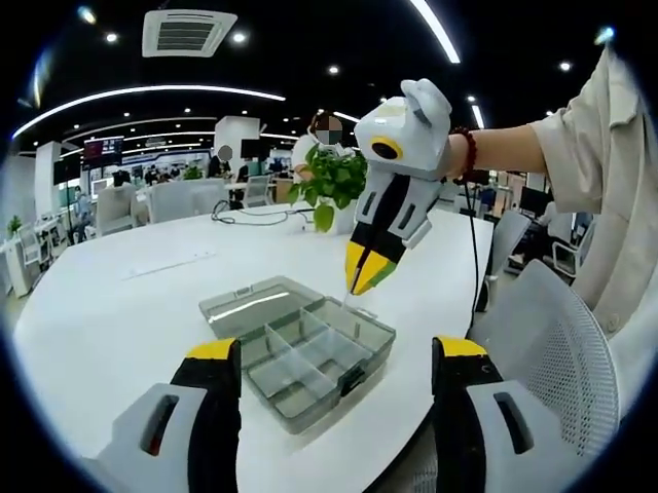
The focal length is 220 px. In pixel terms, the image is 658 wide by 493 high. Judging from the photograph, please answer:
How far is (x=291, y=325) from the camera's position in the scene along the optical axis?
265 millimetres

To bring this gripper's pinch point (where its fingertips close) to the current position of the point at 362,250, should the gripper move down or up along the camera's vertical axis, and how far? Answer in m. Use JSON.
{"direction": "up", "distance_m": 0.055}

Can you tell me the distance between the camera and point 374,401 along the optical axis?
187 millimetres

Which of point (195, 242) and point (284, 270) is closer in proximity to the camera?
point (284, 270)

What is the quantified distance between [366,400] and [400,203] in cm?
20.9

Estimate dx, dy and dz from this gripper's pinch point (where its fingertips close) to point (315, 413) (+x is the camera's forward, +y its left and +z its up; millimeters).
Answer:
(32, 21, -88)

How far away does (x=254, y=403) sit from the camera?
17.0 centimetres

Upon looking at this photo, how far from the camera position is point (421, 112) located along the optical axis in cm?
13.4

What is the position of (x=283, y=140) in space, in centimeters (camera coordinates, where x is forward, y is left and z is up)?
(573.0, 151.2, 312.0)

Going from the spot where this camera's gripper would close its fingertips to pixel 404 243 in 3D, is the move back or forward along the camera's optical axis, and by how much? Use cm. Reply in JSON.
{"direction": "forward", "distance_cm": 7.0}

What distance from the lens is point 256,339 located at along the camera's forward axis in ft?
0.75

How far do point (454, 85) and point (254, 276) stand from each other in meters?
4.52

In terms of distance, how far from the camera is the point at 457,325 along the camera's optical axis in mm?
309

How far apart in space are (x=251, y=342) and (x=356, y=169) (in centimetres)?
60.7

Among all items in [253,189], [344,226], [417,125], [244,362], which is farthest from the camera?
[253,189]

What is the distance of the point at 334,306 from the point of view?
0.29 metres

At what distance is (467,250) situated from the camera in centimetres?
69.9

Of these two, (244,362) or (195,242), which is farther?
(195,242)

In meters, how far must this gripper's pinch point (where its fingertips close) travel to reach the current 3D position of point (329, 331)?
0.12

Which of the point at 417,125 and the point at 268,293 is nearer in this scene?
the point at 417,125

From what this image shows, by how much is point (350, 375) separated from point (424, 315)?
0.21 meters

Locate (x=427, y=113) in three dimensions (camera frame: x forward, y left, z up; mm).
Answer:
(129, -69, 99)

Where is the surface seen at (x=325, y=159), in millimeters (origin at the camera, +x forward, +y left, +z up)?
(724, 32, 305)

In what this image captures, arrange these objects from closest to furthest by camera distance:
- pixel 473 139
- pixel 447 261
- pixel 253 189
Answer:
pixel 473 139
pixel 447 261
pixel 253 189

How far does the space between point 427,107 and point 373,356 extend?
23.2 centimetres

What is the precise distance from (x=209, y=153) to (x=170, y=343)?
667.3 centimetres

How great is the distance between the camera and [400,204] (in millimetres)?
199
